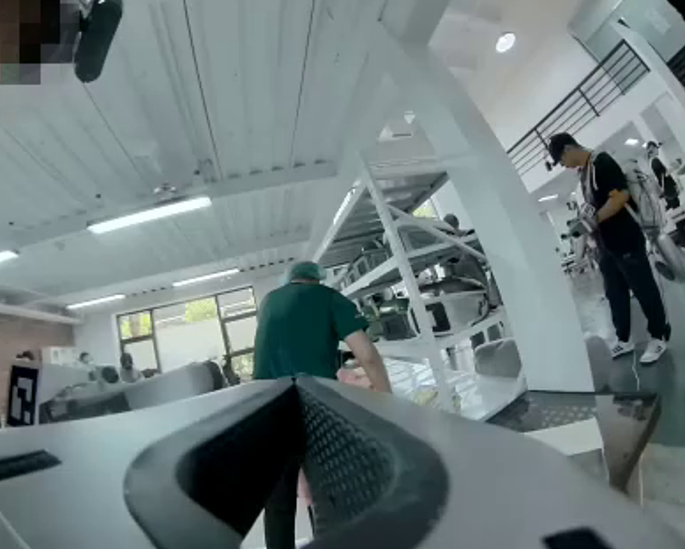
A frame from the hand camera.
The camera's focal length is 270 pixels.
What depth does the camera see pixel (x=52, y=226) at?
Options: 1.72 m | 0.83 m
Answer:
1.72 m
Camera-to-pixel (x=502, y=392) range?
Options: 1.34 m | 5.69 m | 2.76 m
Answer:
1.34 m
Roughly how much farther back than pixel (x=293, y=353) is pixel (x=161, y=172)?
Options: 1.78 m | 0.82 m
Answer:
0.82 m
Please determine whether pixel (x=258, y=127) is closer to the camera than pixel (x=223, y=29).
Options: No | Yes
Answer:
No
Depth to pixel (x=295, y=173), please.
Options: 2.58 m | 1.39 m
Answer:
2.58 m
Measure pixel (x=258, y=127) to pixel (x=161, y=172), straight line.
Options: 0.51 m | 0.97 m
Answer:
0.97 m
